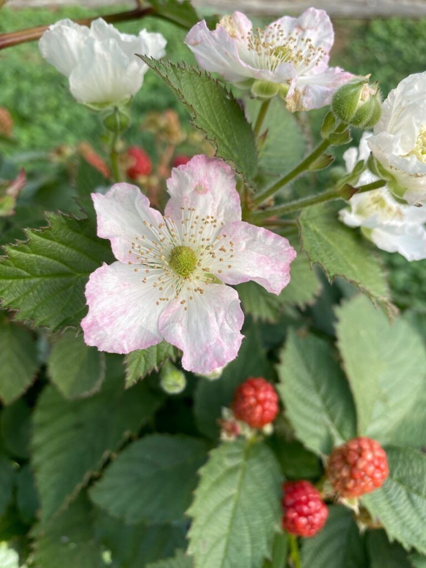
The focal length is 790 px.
Looking at this photo, what's the depth of the green stem located at <308, 202>? -> Approx. 7.4 inches.
Is the serrated green leaf located at <83, 435> or the white flower located at <274, 55> the nearer one? -> The white flower.
What's the camera depth reading for the red unripe blackberry located at <357, 467>? -> Approx. 8.8 inches.
How far from the camera would you say the pink and white flower located at <180, 268> is? -> Approx. 7.4 inches.
What is the distance between the camera and the leaf with toothed edge located at <212, 113>? -> Approx. 7.0 inches.
distance from camera to pixel <170, 333>? -> Approx. 6.8 inches.
distance camera pixel <104, 60> -> Approx. 7.5 inches.
please estimate depth for pixel <322, 311> -> Approx. 12.6 inches.
